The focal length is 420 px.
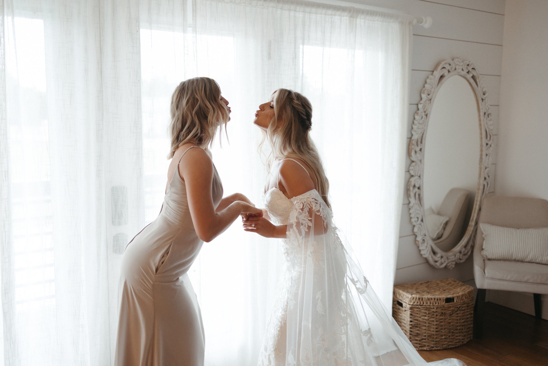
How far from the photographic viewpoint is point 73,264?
2084mm

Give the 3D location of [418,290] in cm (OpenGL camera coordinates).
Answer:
(108, -80, -312)

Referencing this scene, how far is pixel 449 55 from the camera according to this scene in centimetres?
343

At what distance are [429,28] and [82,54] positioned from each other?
255 cm

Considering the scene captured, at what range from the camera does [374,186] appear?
3.04 metres

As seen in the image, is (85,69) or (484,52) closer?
(85,69)

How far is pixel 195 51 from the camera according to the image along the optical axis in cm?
226

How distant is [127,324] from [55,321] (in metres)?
0.65

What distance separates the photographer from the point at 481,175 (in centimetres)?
377

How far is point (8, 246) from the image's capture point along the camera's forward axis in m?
1.92

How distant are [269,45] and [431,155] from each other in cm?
172

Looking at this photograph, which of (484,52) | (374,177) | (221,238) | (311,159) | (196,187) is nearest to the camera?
(196,187)

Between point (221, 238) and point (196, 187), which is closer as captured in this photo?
point (196, 187)

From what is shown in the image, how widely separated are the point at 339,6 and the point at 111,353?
8.07 ft

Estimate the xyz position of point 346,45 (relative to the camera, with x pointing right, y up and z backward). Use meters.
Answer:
(0.49, 0.92, -2.79)

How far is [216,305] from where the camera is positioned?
97.8 inches

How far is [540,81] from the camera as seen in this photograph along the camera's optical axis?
3.52 m

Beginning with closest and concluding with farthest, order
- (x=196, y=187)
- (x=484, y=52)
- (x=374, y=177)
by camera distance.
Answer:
(x=196, y=187), (x=374, y=177), (x=484, y=52)

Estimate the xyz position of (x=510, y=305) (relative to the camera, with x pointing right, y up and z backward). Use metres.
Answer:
(2.16, -1.12, -3.80)

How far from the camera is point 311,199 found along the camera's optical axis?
1.86 m

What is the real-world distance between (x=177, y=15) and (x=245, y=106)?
61 centimetres

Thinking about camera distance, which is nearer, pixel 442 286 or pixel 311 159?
pixel 311 159

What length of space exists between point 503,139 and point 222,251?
9.52ft
